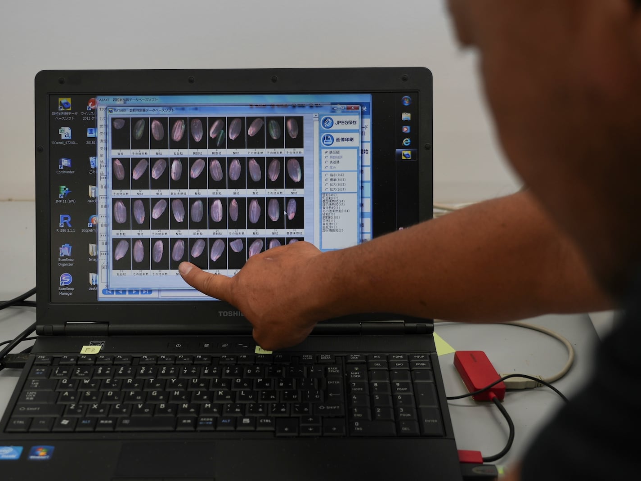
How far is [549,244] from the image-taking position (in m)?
0.54

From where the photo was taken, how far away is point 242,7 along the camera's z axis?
1.08 metres

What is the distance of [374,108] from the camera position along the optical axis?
72cm

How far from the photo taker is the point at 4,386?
682mm

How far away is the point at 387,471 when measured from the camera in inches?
20.8

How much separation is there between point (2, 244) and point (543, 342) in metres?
1.00

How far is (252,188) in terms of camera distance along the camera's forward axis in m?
0.73

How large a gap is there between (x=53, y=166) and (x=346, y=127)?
39 centimetres

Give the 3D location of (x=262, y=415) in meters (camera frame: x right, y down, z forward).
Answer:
(-0.06, 0.19, 0.58)

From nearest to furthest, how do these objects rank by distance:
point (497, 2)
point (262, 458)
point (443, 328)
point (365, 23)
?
point (497, 2) < point (262, 458) < point (443, 328) < point (365, 23)

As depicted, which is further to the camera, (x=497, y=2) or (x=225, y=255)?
(x=225, y=255)

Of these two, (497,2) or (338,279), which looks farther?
(338,279)

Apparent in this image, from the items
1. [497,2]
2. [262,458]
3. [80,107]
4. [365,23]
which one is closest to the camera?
[497,2]

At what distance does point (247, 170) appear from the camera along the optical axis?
2.38ft

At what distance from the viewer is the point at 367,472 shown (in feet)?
1.73

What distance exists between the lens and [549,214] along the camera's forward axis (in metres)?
0.31

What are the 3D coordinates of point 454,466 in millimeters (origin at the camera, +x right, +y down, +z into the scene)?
(132, 221, 538)

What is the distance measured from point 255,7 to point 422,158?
22.4 inches

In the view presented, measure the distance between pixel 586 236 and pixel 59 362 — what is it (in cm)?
60

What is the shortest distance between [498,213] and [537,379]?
25 centimetres

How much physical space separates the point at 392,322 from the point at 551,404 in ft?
0.70

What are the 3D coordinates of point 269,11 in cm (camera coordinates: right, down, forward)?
(-10, -45, 108)

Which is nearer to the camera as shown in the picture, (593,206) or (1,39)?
(593,206)
